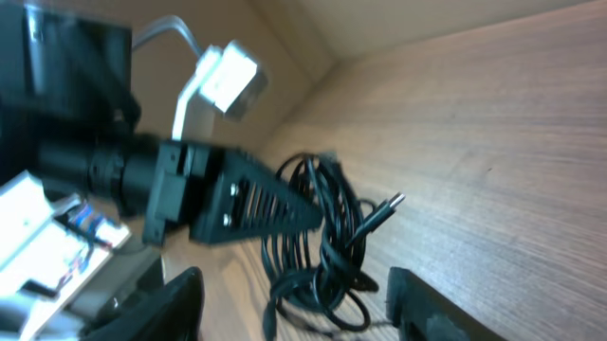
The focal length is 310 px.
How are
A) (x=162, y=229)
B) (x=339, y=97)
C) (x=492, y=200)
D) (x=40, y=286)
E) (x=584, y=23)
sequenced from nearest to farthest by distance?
1. (x=162, y=229)
2. (x=492, y=200)
3. (x=584, y=23)
4. (x=339, y=97)
5. (x=40, y=286)

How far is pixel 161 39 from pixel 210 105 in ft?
2.289

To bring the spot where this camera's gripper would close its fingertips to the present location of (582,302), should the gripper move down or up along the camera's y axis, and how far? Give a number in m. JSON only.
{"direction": "down", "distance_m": 0.063}

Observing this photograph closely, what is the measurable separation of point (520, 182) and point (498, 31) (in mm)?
337

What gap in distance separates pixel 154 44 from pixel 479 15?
0.727 metres

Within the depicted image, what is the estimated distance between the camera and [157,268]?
6.771ft

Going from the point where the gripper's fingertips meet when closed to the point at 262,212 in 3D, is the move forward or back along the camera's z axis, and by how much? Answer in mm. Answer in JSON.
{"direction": "forward", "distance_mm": 113}

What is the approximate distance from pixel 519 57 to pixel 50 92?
0.545m

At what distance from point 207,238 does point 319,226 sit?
0.075m

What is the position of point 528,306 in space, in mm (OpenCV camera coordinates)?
(183, 109, 243)

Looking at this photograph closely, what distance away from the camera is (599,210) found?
25.5 cm

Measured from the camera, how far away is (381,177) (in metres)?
0.463

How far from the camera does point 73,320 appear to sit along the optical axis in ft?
6.201

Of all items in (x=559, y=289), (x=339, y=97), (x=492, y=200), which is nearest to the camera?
(x=559, y=289)

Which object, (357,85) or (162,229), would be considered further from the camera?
(357,85)

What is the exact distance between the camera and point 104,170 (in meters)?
0.198

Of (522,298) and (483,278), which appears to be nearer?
(522,298)

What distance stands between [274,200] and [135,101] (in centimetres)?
12.8

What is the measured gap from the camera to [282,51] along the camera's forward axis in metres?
0.900

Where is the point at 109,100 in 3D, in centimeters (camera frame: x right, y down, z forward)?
(-12.7, -4.6, 20.3)

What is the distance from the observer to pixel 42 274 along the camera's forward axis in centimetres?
188.3

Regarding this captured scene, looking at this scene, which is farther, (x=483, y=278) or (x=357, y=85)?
(x=357, y=85)

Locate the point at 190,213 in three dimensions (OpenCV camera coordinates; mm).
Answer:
(-69, 28, 193)

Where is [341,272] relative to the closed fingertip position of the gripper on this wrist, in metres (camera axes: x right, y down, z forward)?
(0.023, 0.023, 0.077)

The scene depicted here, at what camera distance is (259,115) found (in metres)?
0.905

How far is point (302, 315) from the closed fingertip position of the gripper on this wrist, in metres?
0.329

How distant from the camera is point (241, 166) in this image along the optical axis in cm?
19.9
